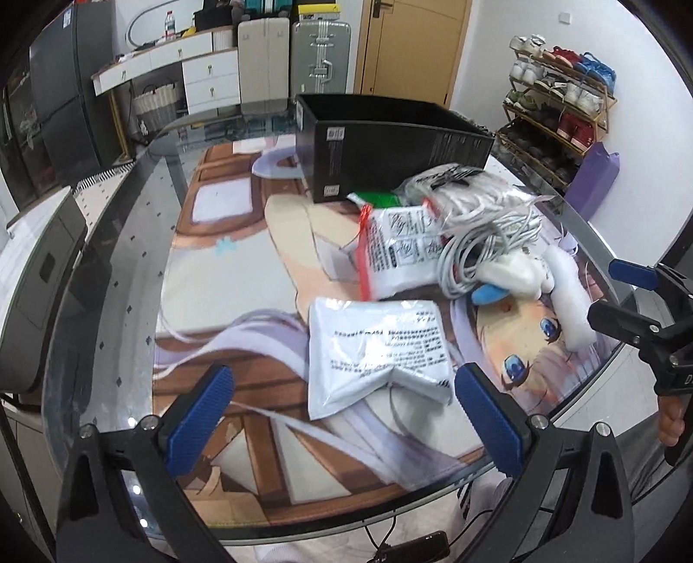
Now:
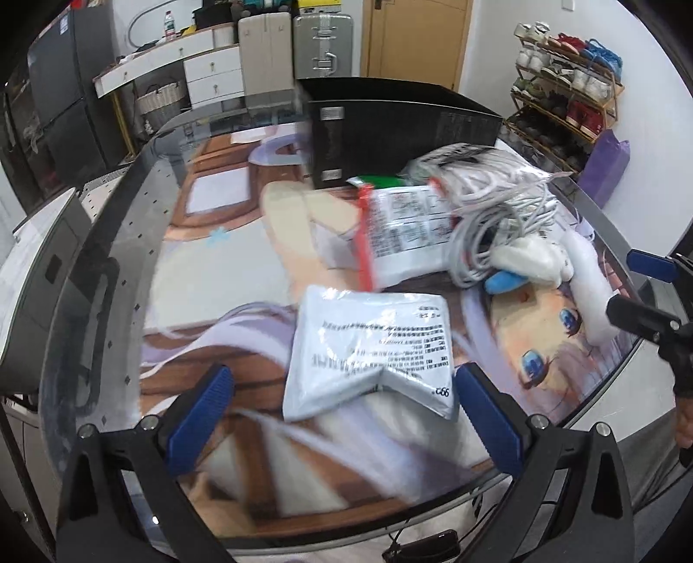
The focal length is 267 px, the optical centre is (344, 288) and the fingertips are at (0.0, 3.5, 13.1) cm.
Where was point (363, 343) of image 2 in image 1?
[371, 347]
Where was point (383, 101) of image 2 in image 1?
[383, 123]
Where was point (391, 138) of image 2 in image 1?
[388, 158]
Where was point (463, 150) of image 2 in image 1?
[455, 171]
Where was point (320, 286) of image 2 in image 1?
[326, 298]
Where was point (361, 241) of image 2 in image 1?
[361, 256]
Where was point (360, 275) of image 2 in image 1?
[360, 286]
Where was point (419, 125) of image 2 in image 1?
[415, 146]
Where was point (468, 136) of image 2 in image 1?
[461, 157]
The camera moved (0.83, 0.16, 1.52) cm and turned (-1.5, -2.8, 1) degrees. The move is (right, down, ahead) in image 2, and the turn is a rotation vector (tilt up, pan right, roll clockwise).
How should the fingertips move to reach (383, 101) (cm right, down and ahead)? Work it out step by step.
In image 1: (383, 123)
Lens distortion: too large to triangulate
Depth by eye ≈ 15.0 cm
Right of the camera ≈ 2.7 cm
Down from the camera ≈ -12.9 cm
From the fingertips = (right, down, depth) − fingertips = (2.7, -12.9, 15.0) − (0.0, 3.5, 13.1) = (2.7, -16.4, 1.9) cm
Between the fingers? no
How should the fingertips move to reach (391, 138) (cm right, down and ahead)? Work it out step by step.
In image 1: (388, 158)
Lens distortion: too large to triangulate
Depth by eye ≈ 17.5 cm
Right of the camera ≈ 3.5 cm
Down from the camera ≈ -11.2 cm
From the fingertips = (right, down, depth) − fingertips = (3.5, -11.2, 17.5) − (0.0, 3.5, 13.1) = (3.5, -14.7, 4.4) cm
Between the fingers? no
